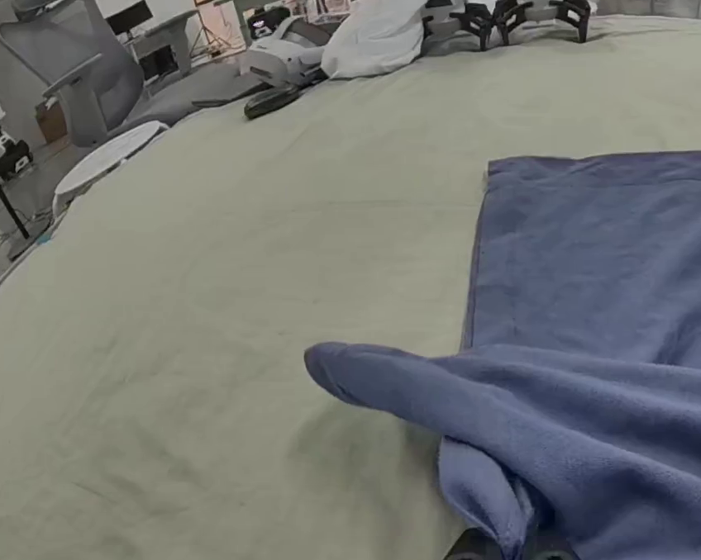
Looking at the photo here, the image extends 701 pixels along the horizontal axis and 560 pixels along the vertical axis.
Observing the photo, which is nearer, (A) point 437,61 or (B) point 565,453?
(B) point 565,453

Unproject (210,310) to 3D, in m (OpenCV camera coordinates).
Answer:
(-0.092, 0.018, 0.304)

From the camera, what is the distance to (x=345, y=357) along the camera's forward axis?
0.173 m

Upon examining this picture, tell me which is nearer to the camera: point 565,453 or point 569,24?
point 565,453

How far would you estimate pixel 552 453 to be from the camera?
11.9 centimetres

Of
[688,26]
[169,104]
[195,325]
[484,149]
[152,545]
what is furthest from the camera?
[169,104]

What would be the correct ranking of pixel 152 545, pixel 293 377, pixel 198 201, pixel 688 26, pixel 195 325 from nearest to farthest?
pixel 152 545 < pixel 293 377 < pixel 195 325 < pixel 198 201 < pixel 688 26

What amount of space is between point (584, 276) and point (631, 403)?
0.347 feet

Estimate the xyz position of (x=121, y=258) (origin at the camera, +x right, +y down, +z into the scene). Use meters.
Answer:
(-0.225, -0.024, 0.433)

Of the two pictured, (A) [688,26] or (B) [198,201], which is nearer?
(B) [198,201]

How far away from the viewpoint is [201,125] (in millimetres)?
768

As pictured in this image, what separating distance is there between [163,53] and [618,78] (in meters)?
7.280

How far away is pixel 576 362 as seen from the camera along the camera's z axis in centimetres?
15.7

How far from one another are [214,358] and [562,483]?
20.4 cm

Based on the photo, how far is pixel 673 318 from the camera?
0.562 feet

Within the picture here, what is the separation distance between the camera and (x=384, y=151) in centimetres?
41.6

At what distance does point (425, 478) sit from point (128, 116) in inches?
74.26

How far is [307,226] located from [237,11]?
8.998 ft

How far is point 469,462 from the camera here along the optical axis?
0.421 feet

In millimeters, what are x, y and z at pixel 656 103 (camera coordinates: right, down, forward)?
(281, -183, 366)

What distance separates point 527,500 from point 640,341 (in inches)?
3.94

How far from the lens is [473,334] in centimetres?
21.2

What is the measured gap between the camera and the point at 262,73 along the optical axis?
76.7 centimetres
